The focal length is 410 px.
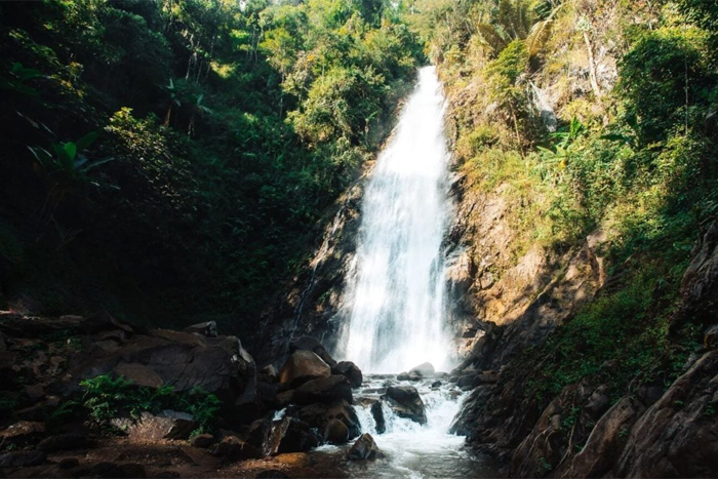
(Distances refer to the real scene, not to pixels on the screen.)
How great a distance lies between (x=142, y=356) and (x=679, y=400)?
865cm

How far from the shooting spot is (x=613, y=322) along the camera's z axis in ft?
21.0

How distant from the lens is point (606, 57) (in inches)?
592

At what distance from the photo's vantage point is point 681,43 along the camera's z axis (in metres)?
10.7

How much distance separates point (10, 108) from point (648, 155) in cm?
2099

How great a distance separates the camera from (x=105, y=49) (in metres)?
18.3

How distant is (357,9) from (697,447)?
42391 millimetres

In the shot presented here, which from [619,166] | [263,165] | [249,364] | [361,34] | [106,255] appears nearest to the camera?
[249,364]

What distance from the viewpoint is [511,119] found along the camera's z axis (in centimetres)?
1767

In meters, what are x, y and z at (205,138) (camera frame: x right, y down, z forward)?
(-9.75, -6.39, 25.98)

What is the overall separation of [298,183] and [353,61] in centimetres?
1126

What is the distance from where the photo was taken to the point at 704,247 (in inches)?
193

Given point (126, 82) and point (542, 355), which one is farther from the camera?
point (126, 82)

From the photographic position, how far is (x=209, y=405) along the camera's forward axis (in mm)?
7586

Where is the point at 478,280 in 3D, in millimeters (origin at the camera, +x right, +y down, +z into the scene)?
(4463, 1533, 15266)

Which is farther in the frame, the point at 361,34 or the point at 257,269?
the point at 361,34

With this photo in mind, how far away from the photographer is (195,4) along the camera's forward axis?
96.3ft

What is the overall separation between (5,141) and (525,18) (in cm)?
2344

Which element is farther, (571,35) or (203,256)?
(203,256)

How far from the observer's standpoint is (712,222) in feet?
16.5

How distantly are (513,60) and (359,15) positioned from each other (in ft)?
82.3

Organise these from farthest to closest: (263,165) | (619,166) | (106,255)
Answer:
(263,165), (106,255), (619,166)

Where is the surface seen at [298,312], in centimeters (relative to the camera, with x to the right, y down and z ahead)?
(-287, 348, 1953)
